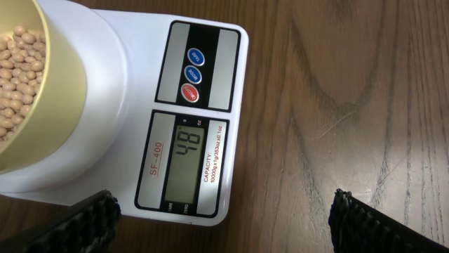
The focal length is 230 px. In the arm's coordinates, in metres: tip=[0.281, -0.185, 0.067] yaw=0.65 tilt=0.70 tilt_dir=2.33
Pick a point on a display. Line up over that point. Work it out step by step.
Display: pixel (187, 144)
Going straight down, the gripper lands at: (234, 197)
Error right in the image ≈ -0.032 m
Error up in the image ≈ 0.036 m
Image right, in the arm's axes = (cos(yaw), sin(yaw)) = (cos(0.65), sin(0.65)) = (0.796, 0.605)
Image up, in the arm's axes = (-sin(yaw), cos(yaw)) = (-0.605, 0.796)
Move = error right × image right + error up × image up = -0.032 × (0.796, 0.605) + 0.036 × (-0.605, 0.796) = (-0.047, 0.009) m
Target = tip + move = (0.281, -0.185) + (-0.047, 0.009) = (0.234, -0.176) m
Length of the move = √((-0.047)² + 0.009²) = 0.048 m
Lined up before the move (within 0.02 m)? 0.048 ≥ 0.02, so no
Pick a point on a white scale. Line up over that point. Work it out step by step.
White scale: pixel (151, 140)
Going straight down, the gripper lands at: (234, 197)
Error right in the image ≈ -0.057 m
Error up in the image ≈ 0.038 m
Image right, in the arm's axes = (cos(yaw), sin(yaw)) = (cos(0.65), sin(0.65)) = (0.796, 0.605)
Image up, in the arm's axes = (-sin(yaw), cos(yaw)) = (-0.605, 0.796)
Move = error right × image right + error up × image up = -0.057 × (0.796, 0.605) + 0.038 × (-0.605, 0.796) = (-0.068, -0.004) m
Target = tip + move = (0.281, -0.185) + (-0.068, -0.004) = (0.213, -0.189) m
Length of the move = √((-0.068)² + (-0.004)²) = 0.068 m
Lined up before the move (within 0.02 m)? 0.068 ≥ 0.02, so no
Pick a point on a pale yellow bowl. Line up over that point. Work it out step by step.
Pale yellow bowl: pixel (49, 124)
Going straight down, the gripper lands at: (234, 197)
Error right in the image ≈ -0.092 m
Error up in the image ≈ 0.038 m
Image right, in the arm's axes = (cos(yaw), sin(yaw)) = (cos(0.65), sin(0.65)) = (0.796, 0.605)
Image up, in the arm's axes = (-sin(yaw), cos(yaw)) = (-0.605, 0.796)
Move = error right × image right + error up × image up = -0.092 × (0.796, 0.605) + 0.038 × (-0.605, 0.796) = (-0.096, -0.025) m
Target = tip + move = (0.281, -0.185) + (-0.096, -0.025) = (0.185, -0.210) m
Length of the move = √((-0.096)² + (-0.025)²) = 0.099 m
Lined up before the move (within 0.02 m)? 0.099 ≥ 0.02, so no
